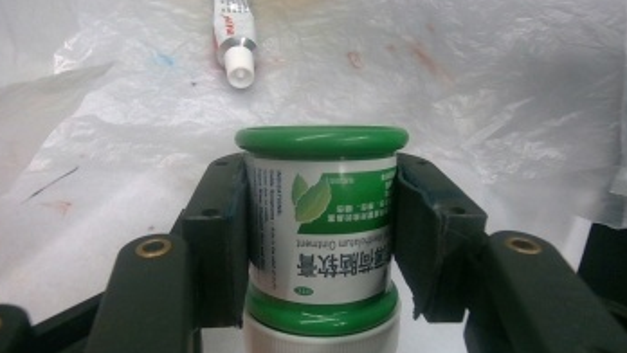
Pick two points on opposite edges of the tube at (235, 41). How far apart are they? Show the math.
Physical span ~ 1.9 cm
Endpoints: (217, 41), (254, 41)
Apparent span = 254 - 217 = 37 px
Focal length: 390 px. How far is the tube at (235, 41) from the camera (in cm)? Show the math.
Depth = focal length * physical span / apparent span = 390 * 1.9 / 37 = 20.0 cm
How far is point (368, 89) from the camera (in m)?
0.217
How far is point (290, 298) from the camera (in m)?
0.079
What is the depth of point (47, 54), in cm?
19.5
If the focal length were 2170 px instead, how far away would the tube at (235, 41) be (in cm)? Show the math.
Depth = focal length * physical span / apparent span = 2170 * 1.9 / 37 = 111.4 cm
